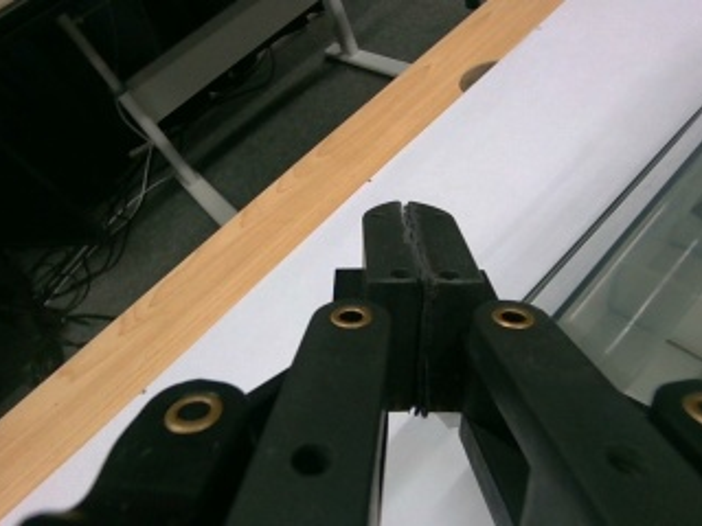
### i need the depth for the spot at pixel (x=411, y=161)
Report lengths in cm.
33.6 cm.

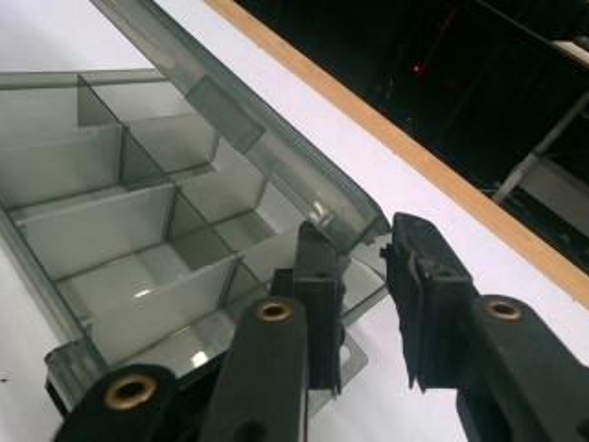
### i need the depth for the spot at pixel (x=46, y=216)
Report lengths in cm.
15.5 cm.

